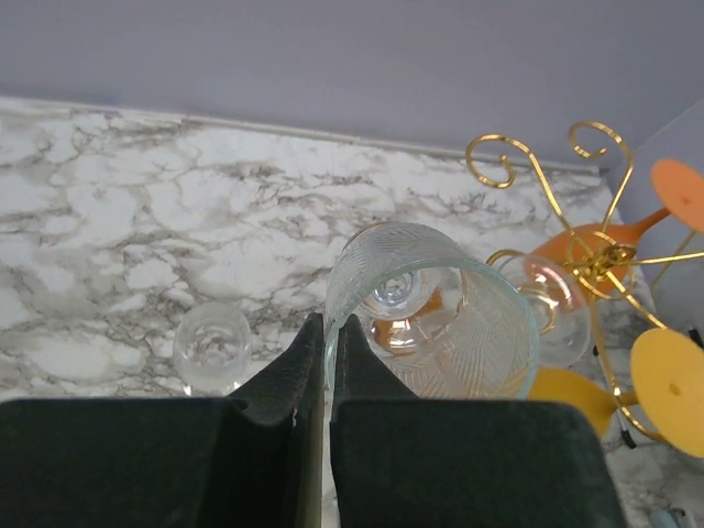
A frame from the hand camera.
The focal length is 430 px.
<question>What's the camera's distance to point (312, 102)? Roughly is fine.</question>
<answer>67 cm.</answer>
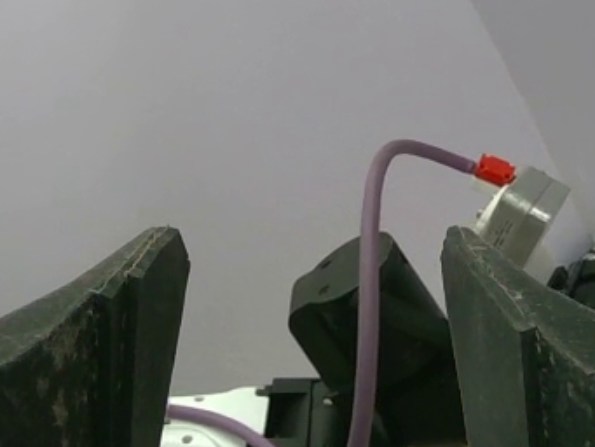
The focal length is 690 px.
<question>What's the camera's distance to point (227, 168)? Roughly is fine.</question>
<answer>82 cm.</answer>
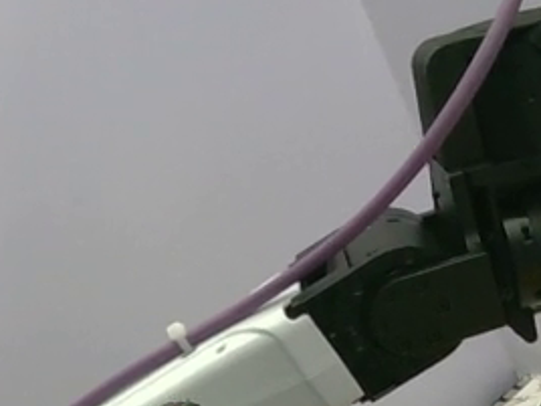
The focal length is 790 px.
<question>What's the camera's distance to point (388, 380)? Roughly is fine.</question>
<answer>33 cm.</answer>
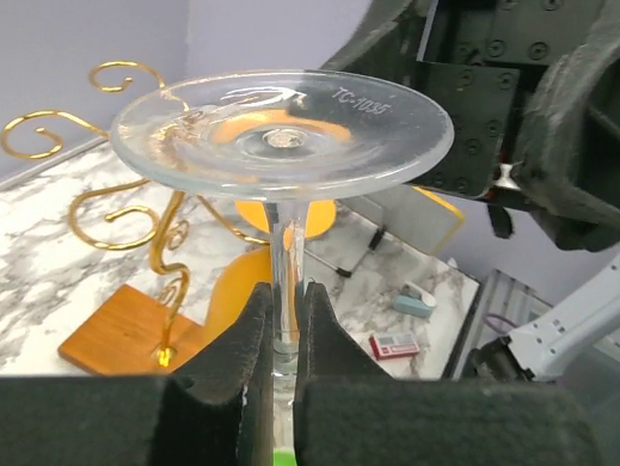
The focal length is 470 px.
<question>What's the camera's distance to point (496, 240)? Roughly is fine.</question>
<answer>86 cm.</answer>
